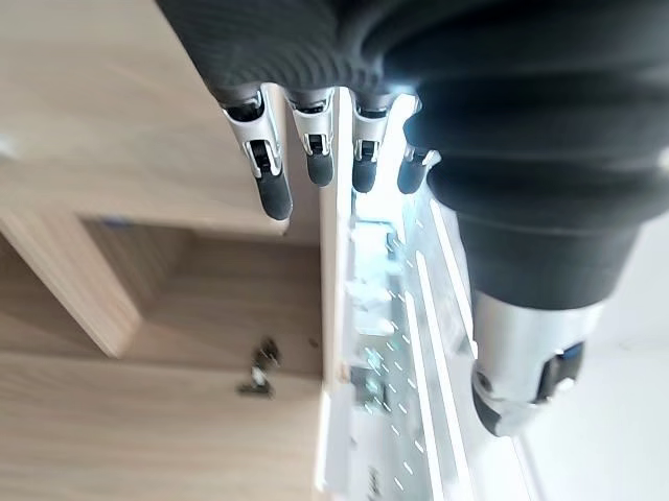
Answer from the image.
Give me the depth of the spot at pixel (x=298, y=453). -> 48.8 centimeters.
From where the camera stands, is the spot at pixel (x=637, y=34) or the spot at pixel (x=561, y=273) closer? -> The spot at pixel (x=637, y=34).
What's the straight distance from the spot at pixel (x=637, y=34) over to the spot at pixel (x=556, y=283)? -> 4.4 centimeters.
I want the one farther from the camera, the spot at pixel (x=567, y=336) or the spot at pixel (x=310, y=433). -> The spot at pixel (x=310, y=433).
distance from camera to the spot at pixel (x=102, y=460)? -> 47.9 centimeters.
